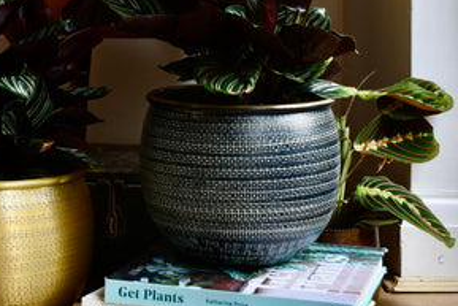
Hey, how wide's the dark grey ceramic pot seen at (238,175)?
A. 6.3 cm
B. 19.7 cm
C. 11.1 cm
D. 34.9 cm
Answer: B
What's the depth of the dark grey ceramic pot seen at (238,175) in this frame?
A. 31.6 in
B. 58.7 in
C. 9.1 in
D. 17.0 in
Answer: B
